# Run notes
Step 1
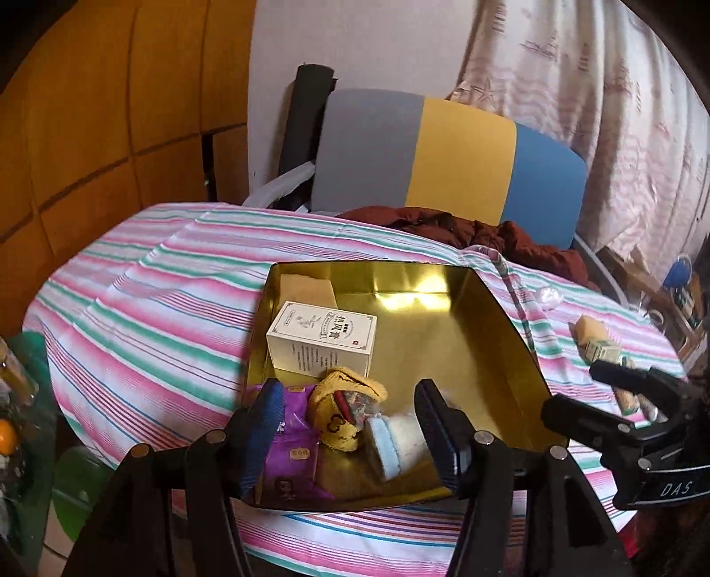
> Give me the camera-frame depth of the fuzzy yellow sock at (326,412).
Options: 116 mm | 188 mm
188 mm
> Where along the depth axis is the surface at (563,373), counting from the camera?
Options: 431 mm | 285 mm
285 mm
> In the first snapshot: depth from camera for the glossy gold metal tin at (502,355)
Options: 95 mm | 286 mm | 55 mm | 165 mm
286 mm
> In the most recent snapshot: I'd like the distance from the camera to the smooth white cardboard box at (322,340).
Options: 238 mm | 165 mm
238 mm
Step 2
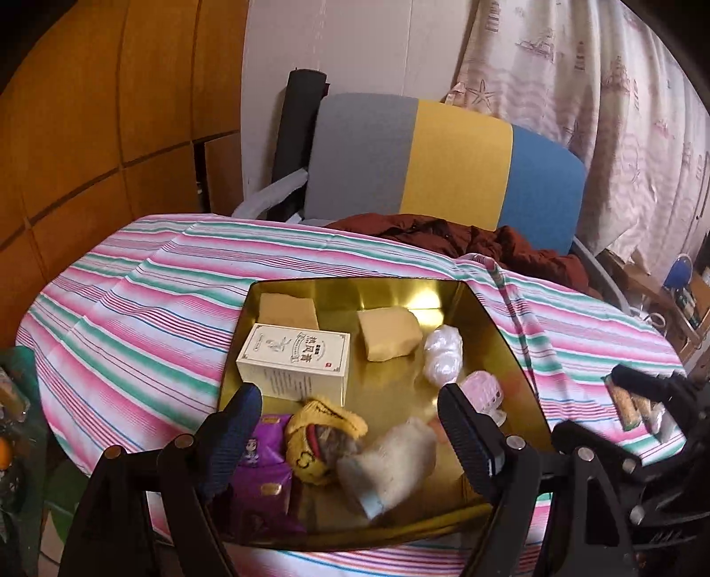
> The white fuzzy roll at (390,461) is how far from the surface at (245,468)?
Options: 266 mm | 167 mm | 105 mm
105 mm
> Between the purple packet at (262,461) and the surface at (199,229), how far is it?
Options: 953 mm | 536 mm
536 mm
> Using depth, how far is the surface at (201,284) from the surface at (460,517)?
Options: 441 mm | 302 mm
441 mm
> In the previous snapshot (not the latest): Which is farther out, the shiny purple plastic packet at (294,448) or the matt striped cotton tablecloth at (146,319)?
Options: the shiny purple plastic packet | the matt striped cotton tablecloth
the matt striped cotton tablecloth
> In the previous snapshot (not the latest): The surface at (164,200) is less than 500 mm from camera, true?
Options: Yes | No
No
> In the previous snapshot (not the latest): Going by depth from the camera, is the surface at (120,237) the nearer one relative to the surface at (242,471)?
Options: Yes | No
No
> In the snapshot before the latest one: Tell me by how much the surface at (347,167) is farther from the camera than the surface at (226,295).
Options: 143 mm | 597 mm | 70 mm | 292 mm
597 mm
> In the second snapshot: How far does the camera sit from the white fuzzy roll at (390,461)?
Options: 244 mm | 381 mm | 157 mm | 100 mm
157 mm
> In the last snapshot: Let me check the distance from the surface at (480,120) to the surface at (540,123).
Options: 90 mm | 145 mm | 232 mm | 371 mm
371 mm
